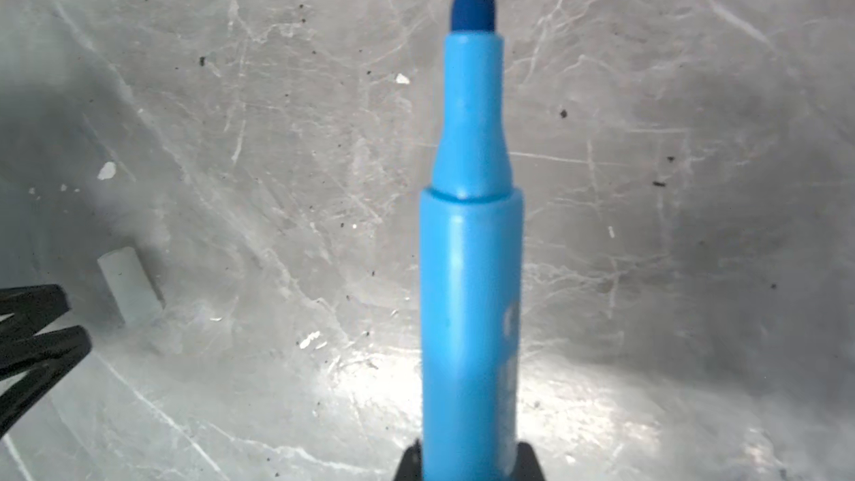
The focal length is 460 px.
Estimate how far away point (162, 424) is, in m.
0.231
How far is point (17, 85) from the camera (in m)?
0.269
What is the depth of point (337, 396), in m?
0.199
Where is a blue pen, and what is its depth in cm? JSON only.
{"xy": [472, 205], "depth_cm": 5.7}
